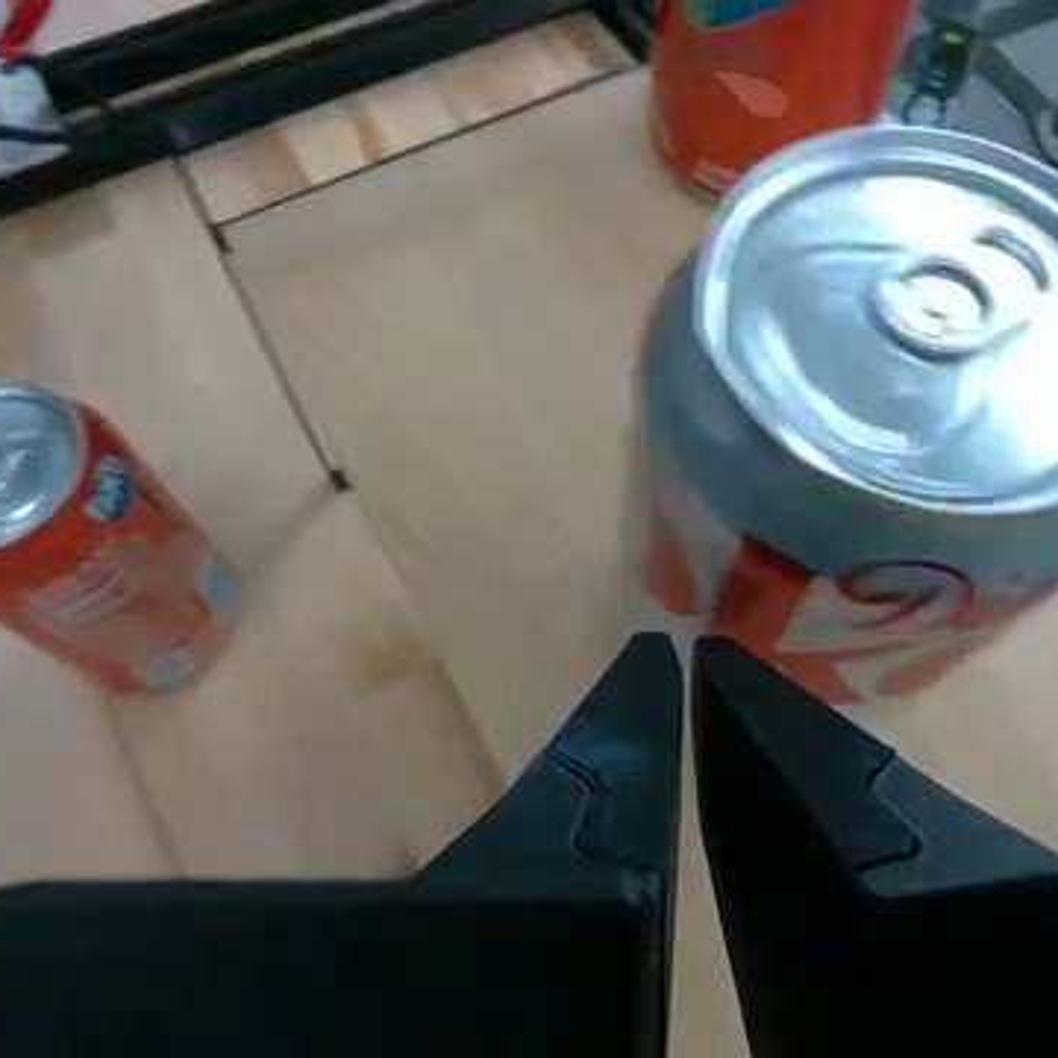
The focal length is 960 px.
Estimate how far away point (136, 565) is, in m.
0.29
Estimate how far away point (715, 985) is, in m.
0.19
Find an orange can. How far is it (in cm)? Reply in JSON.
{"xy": [771, 63], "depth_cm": 22.5}
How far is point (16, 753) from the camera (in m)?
0.34
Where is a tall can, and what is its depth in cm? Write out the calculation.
Location: (39, 524)
Edges: (11, 628), (124, 442)
Span in the image = sqrt((124 - 11)^2 + (628 - 442)^2) = 218 px
Physical span: about 6.3 cm
Distance = focal length * physical span / span in the image = 960 * 6.3 / 218 = 27.7 cm
